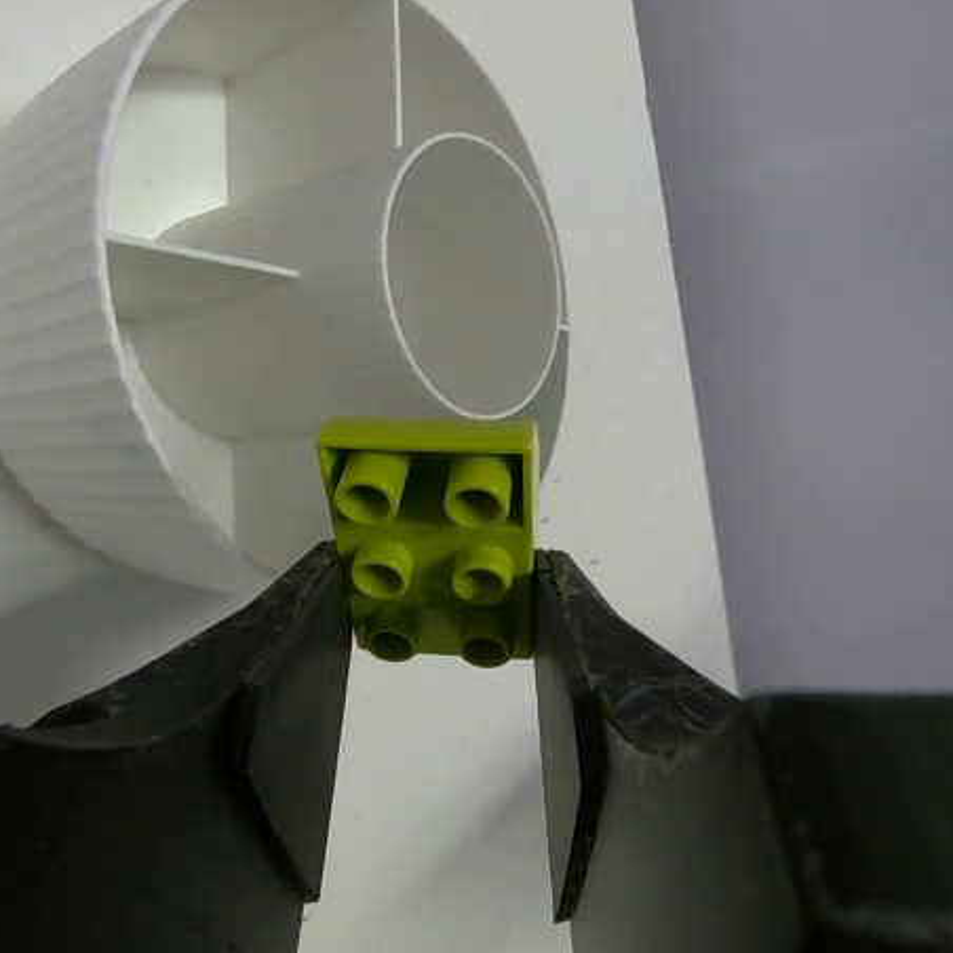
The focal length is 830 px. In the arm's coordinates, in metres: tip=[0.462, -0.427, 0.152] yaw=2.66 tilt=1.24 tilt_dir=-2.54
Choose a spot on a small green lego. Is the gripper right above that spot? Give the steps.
Small green lego: pixel (431, 496)
Going straight down, the gripper lands at: (155, 563)
Offset right in the image: about -0.016 m (measured parallel to the ground, though from here the point appears right of the landing spot)
Offset up in the image: about 0.012 m
Image right, in the arm's axes = (cos(yaw), sin(yaw)) = (cos(2.66), sin(2.66)) = (-0.886, 0.463)
Image up, in the arm's axes = (-sin(yaw), cos(yaw)) = (-0.463, -0.886)
Move = offset right * image right + offset up * image up = -0.016 * (-0.886, 0.463) + 0.012 * (-0.463, -0.886) = (0.009, -0.018) m
Goal = tip + move = (0.462, -0.427) + (0.009, -0.018) = (0.471, -0.445) m
Distance to move = sqrt(0.009^2 + (-0.018)^2) = 0.02012 m
Lined up (within 0.02 m)? 0.02012 >= 0.02, so no
